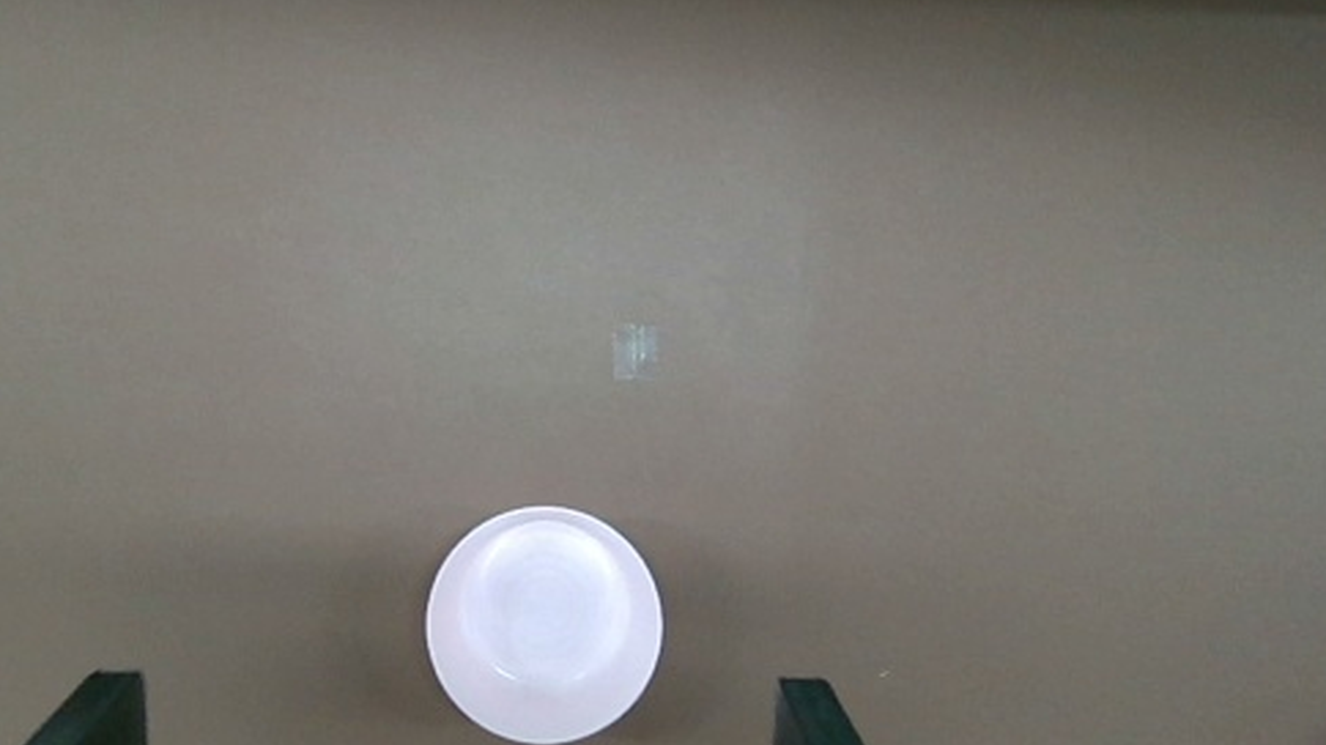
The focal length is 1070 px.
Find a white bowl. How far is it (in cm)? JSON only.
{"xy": [543, 614], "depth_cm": 57.8}
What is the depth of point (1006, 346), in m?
0.587
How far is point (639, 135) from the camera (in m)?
0.598
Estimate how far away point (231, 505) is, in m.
0.585
